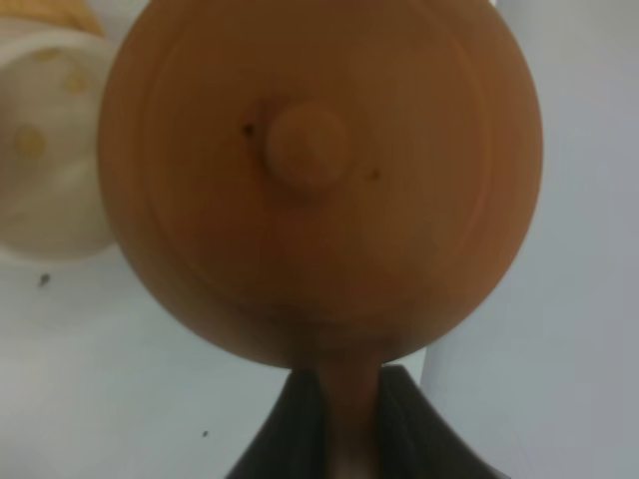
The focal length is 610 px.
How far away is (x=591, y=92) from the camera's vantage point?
37.8cm

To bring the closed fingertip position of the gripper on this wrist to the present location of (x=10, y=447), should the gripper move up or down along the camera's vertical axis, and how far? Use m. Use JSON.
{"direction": "down", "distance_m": 0.043}

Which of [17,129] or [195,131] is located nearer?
[195,131]

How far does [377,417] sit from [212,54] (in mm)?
79

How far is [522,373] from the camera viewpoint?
0.440m

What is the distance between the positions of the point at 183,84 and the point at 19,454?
16.2 centimetres

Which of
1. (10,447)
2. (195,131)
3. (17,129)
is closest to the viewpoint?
(195,131)

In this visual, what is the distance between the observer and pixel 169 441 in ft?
0.906

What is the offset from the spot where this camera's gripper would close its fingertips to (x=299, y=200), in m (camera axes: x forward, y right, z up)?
(0.010, -0.007, 0.038)

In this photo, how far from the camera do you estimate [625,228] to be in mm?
385

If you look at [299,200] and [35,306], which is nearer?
[299,200]

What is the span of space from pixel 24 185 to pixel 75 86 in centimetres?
3.2

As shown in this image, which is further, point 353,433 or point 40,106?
point 40,106

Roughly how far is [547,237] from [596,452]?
0.502 feet

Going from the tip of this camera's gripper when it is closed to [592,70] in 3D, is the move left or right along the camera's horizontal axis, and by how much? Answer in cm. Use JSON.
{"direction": "right", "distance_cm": 16.3}

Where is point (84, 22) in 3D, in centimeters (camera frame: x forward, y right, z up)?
(18.2, -7.0, 6.5)

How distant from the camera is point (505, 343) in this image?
44.4cm

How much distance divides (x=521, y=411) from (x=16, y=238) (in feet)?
1.268

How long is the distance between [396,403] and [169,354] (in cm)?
17.8

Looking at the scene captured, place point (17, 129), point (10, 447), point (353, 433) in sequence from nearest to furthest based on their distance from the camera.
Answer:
point (353, 433) → point (17, 129) → point (10, 447)

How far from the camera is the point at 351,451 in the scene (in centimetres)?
10.4

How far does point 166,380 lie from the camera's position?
262 millimetres

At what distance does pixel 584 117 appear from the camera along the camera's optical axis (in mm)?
384

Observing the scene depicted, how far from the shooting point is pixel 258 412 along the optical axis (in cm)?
31.7

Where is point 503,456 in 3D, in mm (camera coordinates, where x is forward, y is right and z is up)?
(461, 136, -163)

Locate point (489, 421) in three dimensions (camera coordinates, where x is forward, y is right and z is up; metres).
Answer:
(0.462, 0.126, -0.137)

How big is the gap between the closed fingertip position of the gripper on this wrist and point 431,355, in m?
0.377
